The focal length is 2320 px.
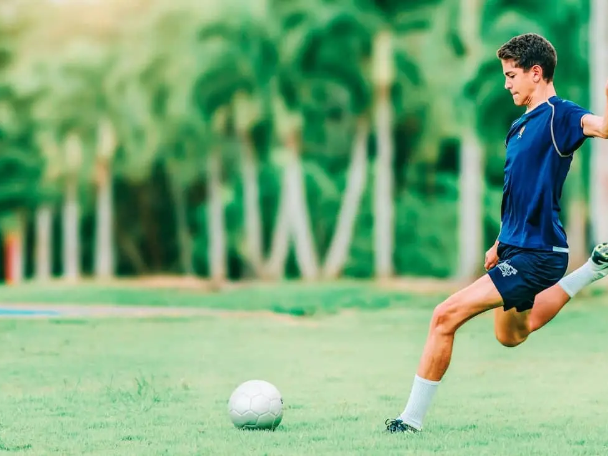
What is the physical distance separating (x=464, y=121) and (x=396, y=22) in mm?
10098

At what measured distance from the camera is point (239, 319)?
34.6m

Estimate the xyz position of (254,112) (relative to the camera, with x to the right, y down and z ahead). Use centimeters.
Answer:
(-160, -369, 7440)

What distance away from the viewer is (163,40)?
262ft

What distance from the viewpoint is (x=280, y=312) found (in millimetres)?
37288

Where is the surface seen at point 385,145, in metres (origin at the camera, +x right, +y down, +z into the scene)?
(2.53, -2.57, 72.04)

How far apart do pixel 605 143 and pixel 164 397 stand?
99.2 ft

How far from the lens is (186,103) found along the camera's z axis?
244 feet

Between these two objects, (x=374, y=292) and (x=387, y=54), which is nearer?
(x=374, y=292)

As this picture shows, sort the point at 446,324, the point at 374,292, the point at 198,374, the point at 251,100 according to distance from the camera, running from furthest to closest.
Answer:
the point at 251,100 → the point at 374,292 → the point at 198,374 → the point at 446,324

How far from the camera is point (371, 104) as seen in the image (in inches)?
2900

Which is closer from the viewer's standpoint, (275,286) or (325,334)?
(325,334)

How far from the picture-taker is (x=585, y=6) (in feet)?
190

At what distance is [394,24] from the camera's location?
2824 inches

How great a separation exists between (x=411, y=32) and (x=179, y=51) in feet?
29.6

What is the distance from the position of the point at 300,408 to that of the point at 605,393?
10.0 ft

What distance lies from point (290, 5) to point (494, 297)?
55.5 meters

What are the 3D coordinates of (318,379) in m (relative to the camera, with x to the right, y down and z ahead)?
(0.13, 1.35, 20.77)

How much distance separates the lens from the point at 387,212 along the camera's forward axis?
73912 mm

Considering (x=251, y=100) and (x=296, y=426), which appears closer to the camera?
(x=296, y=426)

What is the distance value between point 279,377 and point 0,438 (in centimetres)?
713

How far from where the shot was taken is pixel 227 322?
33.5 metres

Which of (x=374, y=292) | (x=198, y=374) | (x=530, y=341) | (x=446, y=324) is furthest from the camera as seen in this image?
(x=374, y=292)
